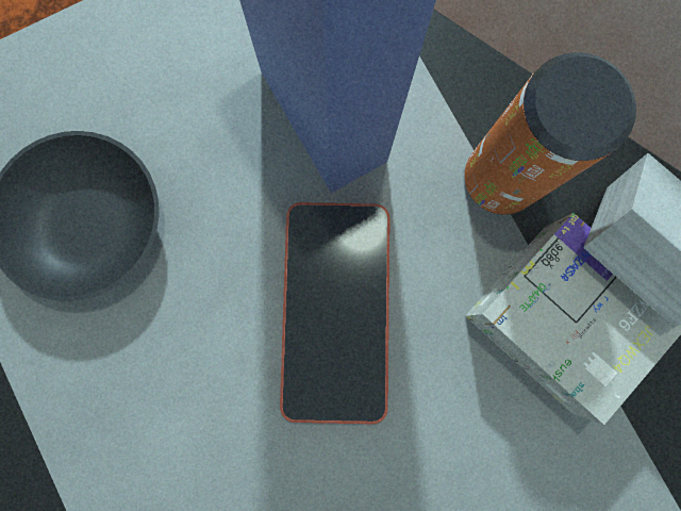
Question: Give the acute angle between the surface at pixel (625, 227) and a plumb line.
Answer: 43 deg

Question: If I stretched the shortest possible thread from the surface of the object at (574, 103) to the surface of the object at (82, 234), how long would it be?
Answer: 20.4 centimeters

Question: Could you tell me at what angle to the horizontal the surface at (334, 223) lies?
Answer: 0 deg

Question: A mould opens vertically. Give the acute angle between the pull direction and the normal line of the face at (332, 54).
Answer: 90 deg

